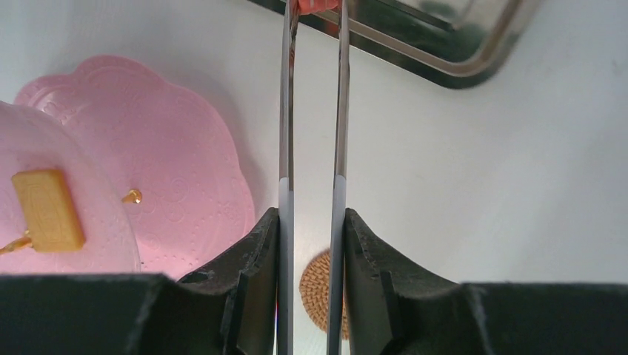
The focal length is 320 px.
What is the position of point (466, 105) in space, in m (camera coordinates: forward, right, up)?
(0.260, 0.123, 0.059)

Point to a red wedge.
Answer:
(314, 6)

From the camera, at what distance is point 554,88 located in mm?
248

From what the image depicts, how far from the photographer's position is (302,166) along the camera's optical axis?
292 mm

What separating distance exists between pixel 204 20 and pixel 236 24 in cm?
2.9

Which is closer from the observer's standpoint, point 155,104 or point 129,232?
point 129,232

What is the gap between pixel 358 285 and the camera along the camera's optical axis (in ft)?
0.272

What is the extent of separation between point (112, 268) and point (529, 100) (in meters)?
0.332

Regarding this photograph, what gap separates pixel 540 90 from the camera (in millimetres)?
249

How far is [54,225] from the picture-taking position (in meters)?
0.209

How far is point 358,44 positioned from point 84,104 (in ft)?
0.831

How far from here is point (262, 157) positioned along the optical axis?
0.296 metres

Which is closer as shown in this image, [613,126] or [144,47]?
[613,126]

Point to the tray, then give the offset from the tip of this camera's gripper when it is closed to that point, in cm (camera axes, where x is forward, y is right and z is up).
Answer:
(443, 69), offset (10.3, 10.3, 10.3)

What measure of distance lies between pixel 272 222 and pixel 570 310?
0.097 metres

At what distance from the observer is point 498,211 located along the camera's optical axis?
0.275m

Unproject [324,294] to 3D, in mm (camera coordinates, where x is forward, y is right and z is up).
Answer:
(314, 8, -116)

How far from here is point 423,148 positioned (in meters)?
0.273

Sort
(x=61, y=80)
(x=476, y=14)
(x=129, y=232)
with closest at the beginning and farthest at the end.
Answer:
(x=129, y=232) < (x=476, y=14) < (x=61, y=80)
